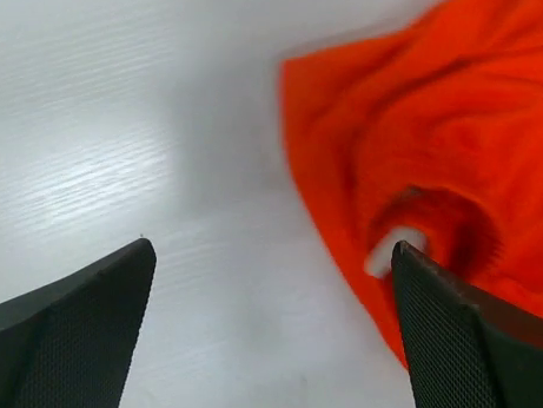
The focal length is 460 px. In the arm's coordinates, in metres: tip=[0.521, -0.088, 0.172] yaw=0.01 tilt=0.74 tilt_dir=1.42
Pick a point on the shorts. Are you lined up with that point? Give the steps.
Shorts: pixel (501, 120)
Where the gripper would land if it went straight down: (246, 183)
Gap right in the image ≈ 0.158 m
Gap up in the image ≈ 0.040 m
Image right, in the arm's axes = (cos(yaw), sin(yaw)) = (cos(0.01), sin(0.01)) = (1.000, 0.010)
Image up, in the arm's axes = (-sin(yaw), cos(yaw)) = (-0.010, 1.000)
Move = gap right × image right + gap up × image up = 0.158 × (1.000, 0.010) + 0.040 × (-0.010, 1.000) = (0.158, 0.042) m
Goal = tip + move = (0.521, -0.088) + (0.158, 0.042) = (0.679, -0.046) m
Length of the move = √(0.158² + 0.042²) = 0.163 m
Lined up (within 0.02 m)? 0.163 ≥ 0.02, so no
